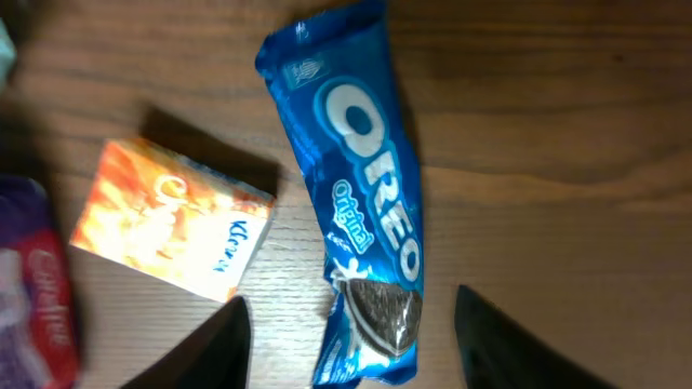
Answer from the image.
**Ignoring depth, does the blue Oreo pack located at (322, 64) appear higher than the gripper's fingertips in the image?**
yes

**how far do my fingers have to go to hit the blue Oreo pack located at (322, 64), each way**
8 mm left, 60 mm up and 71 mm forward

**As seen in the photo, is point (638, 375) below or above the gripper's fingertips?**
below

